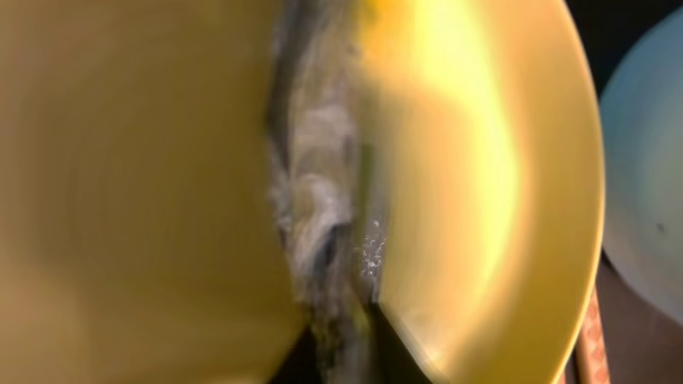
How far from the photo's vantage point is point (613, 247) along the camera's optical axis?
111 millimetres

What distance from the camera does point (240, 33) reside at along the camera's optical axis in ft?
0.303

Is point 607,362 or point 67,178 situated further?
point 607,362

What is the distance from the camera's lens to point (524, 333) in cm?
9.7

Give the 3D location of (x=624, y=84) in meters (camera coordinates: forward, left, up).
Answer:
(0.105, -0.084, 0.032)

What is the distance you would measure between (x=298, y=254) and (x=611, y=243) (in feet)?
0.319

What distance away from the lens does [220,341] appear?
0.096 m

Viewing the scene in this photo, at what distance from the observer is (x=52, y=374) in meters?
0.091

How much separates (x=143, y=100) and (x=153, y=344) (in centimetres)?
6.3

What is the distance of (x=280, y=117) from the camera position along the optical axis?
0.305 feet

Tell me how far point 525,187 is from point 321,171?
0.057 meters

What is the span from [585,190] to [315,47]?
0.078 metres

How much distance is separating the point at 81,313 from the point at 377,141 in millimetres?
88

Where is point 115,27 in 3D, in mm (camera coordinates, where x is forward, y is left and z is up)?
(89, 56, 41)

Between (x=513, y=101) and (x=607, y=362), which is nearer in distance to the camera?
(x=513, y=101)

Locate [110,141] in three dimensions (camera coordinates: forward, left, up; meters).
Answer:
(0.090, 0.057, 0.012)

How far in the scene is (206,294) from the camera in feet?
0.312

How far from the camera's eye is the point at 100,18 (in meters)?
0.089

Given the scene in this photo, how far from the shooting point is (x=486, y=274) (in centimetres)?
10.6

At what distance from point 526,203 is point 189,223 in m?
0.092

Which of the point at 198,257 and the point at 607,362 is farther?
the point at 607,362
